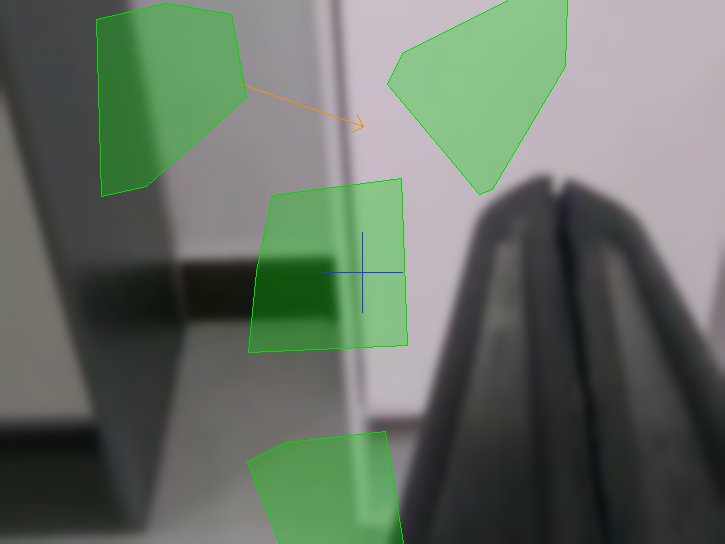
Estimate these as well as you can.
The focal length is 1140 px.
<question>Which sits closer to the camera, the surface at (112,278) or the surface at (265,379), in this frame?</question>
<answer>Checking the surface at (112,278) against the surface at (265,379), the one with less depth is the surface at (112,278).</answer>
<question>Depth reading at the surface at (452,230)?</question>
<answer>The camera sees the surface at (452,230) at a depth of 0.705 meters.</answer>
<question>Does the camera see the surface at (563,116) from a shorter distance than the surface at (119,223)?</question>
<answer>Yes</answer>
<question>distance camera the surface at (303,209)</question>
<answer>From the viewpoint of this photo, the surface at (303,209) is 1.036 meters away.</answer>
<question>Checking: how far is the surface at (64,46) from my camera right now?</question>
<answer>In this image, the depth of the surface at (64,46) is roughly 0.726 meters.</answer>
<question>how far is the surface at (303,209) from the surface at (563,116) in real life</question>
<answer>The surface at (303,209) lies at a distance from the surface at (563,116) of about 0.419 meters.</answer>
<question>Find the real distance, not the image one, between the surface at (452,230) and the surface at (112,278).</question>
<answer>The direct distance between the surface at (452,230) and the surface at (112,278) works out to 0.266 meters.</answer>
